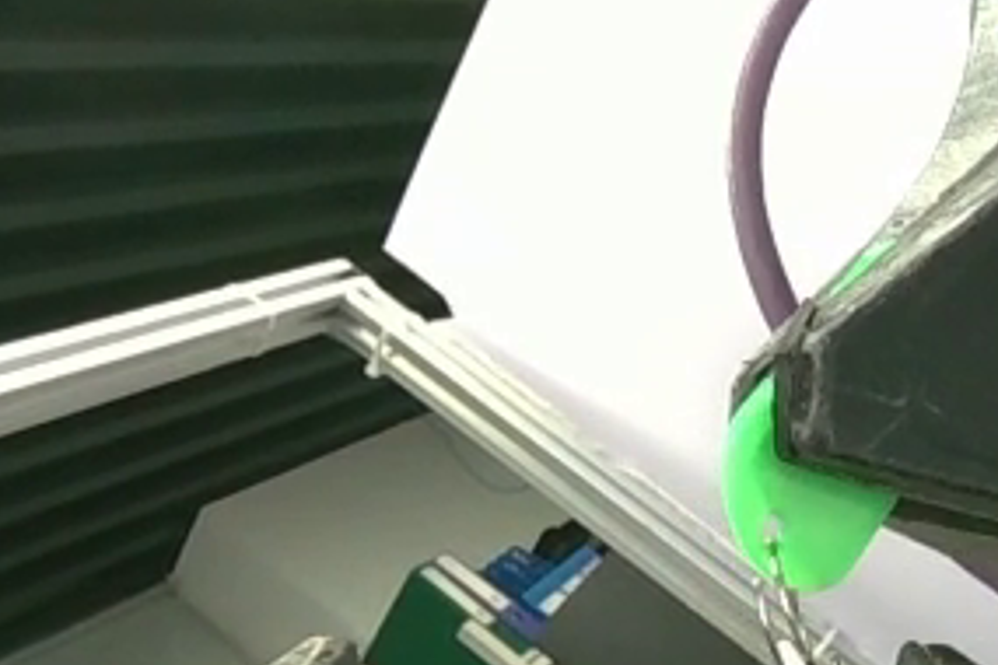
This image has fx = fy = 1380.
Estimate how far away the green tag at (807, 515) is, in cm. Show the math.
Actual size ≈ 1.9 cm
Endpoints: (730, 440), (855, 562)
Apparent size = √((855 - 730)² + (562 - 440)²) = 175 px
Depth = focal length · actual size / apparent size = 1380 · 1.9 / 175 = 15.0 cm
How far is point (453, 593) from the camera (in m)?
3.189
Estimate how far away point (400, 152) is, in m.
3.868
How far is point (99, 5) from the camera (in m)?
2.572
